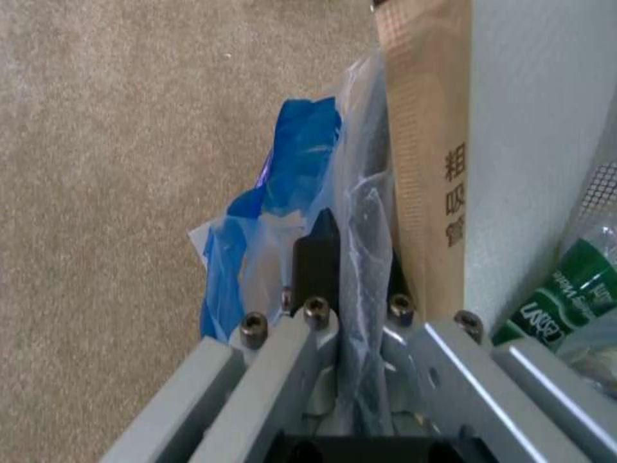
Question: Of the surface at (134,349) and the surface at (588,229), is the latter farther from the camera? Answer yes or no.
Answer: No.

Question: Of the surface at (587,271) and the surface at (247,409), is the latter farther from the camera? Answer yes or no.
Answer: No.

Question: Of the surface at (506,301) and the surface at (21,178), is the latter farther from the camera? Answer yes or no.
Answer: Yes.

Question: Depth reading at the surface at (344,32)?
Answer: 55.0 centimetres.

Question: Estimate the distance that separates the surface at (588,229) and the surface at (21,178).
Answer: 48.2 centimetres.

